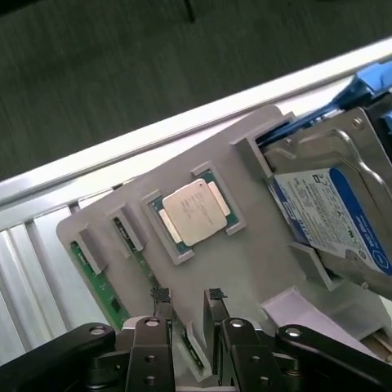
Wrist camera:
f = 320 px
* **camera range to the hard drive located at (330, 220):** 7.3 in
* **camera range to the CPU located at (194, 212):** 9.7 in
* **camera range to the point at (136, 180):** 10.2 in
